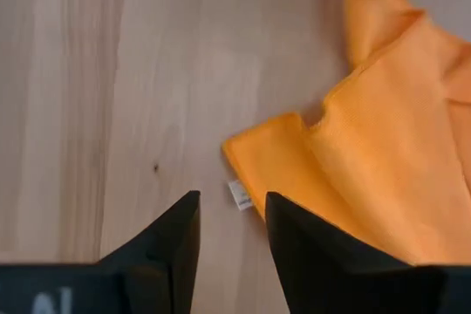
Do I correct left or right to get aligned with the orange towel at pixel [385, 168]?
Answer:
Right.
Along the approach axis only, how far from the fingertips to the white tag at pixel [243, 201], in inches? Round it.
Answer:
Roughly 3 in.
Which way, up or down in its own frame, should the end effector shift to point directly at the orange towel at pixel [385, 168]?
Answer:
Down.
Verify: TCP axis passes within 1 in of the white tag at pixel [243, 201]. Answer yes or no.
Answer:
No.
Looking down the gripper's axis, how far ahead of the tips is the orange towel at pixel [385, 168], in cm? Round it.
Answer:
Roughly 10 cm.
